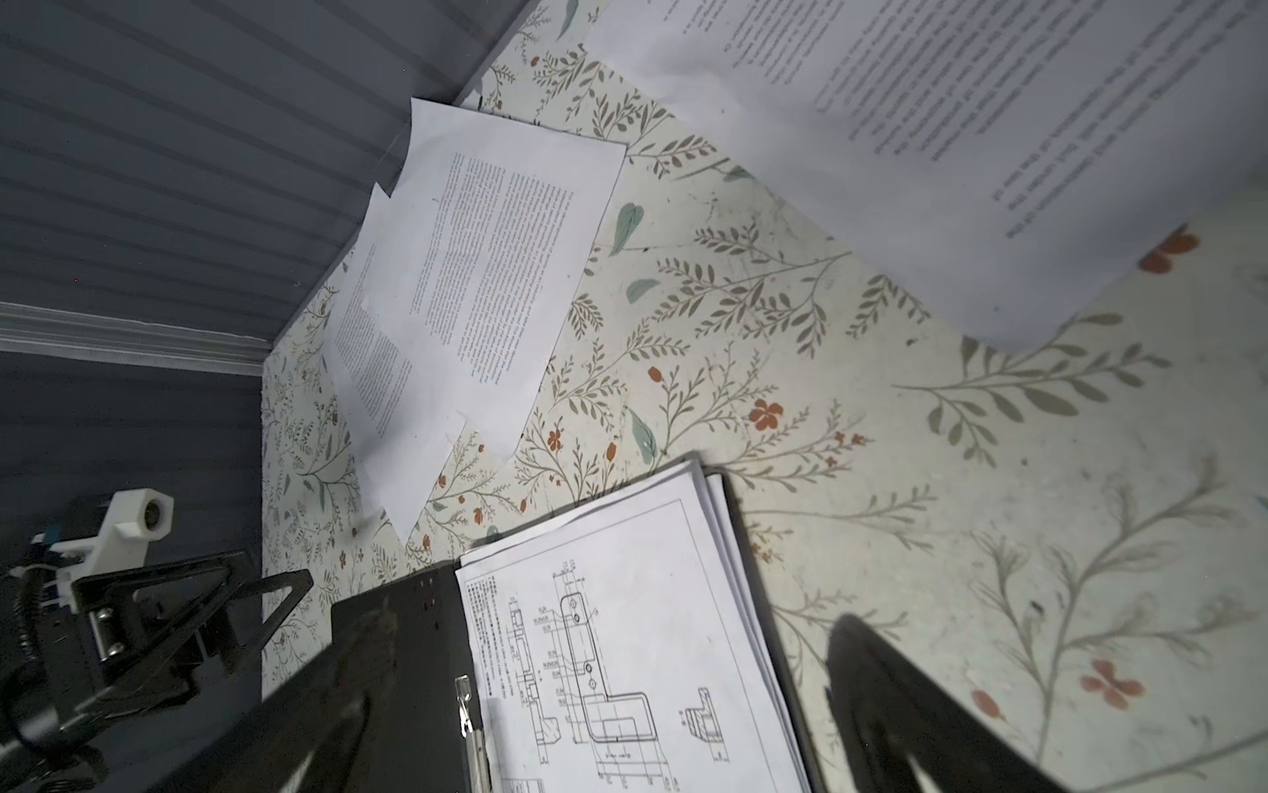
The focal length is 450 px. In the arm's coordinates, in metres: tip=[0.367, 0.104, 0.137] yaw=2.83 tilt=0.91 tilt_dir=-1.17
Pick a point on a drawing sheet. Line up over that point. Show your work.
Drawing sheet: at (627, 684)
Spot straight below the gripper: (796, 553)
Gap right in the picture ≈ -0.089 m
Gap up in the picture ≈ -0.069 m
Picture right, in the arm's axes = (cos(yaw), sin(yaw)) = (cos(2.83), sin(2.83)) = (-0.952, 0.307)
Picture up, in the arm's axes = (-sin(yaw), cos(yaw)) = (-0.307, -0.952)
Move = gap right × picture right + gap up × picture up = -0.089 × (-0.952, 0.307) + (-0.069) × (-0.307, -0.952) = (0.106, 0.038) m
Target = tip + move = (0.367, 0.104) + (0.106, 0.038) = (0.473, 0.142) m
Distance to move = √(0.106² + 0.038²) = 0.113 m
Already lined up (within 0.02 m)? 0.113 ≥ 0.02, so no
